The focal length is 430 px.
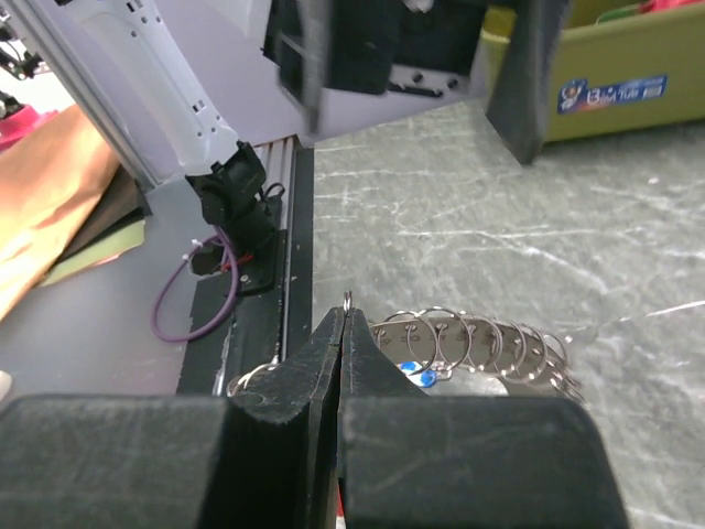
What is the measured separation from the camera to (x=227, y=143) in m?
0.509

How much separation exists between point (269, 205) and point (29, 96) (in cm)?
87.6

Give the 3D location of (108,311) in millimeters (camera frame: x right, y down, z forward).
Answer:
(-356, 69, 607)

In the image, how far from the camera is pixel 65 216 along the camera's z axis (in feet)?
2.539

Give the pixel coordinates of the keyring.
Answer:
[485, 344]

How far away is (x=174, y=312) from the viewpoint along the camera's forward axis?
56.9 centimetres

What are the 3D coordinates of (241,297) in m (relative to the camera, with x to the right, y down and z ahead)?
(-0.153, 0.045, 0.558)

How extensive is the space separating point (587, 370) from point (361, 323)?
333 millimetres

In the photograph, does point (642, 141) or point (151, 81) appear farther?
point (642, 141)

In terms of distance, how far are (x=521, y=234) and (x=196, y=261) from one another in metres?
0.445

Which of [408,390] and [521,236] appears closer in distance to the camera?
[408,390]

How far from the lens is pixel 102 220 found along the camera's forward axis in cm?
77.0

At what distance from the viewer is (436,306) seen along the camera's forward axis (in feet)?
1.534

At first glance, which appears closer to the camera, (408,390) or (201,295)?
(408,390)

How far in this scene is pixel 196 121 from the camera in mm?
477

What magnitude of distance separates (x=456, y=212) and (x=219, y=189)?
30.0cm

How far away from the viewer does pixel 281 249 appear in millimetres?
607

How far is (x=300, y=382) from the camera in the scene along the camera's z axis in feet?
0.273
